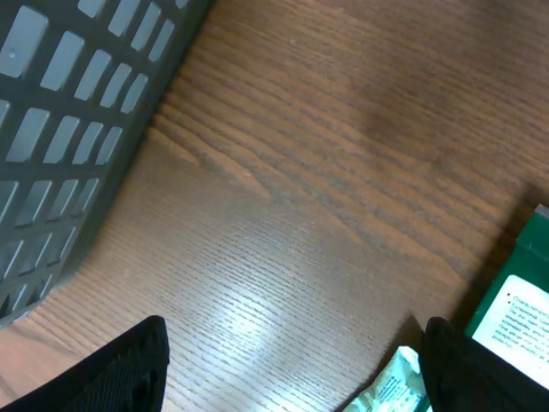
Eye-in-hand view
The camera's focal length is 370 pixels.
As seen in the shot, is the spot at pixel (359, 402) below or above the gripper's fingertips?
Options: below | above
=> below
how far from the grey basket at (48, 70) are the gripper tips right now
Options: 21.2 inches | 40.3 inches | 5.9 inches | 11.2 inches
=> 5.9 inches
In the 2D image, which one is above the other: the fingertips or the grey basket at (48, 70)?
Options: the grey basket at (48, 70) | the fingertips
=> the grey basket at (48, 70)
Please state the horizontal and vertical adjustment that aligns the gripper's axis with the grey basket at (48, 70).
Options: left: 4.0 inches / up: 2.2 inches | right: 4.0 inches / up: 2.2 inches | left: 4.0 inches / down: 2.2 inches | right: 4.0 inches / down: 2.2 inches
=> left: 4.0 inches / up: 2.2 inches
